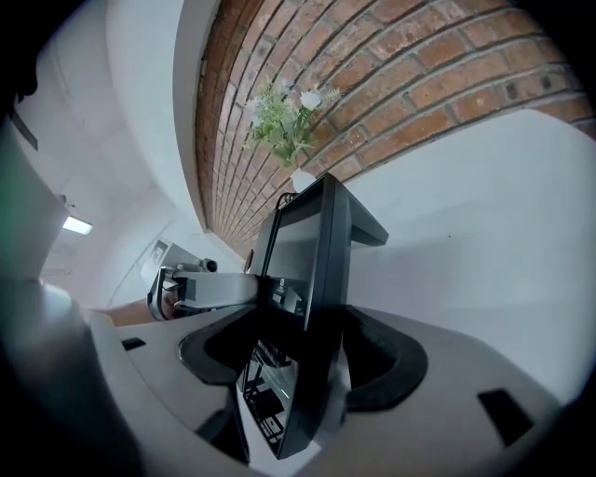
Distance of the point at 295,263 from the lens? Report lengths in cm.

About 10.3 centimetres

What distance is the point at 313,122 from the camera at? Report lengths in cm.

About 31.2 centimetres

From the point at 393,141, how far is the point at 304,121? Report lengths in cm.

About 20.7 centimetres

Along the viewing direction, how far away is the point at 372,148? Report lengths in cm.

About 29.1 centimetres

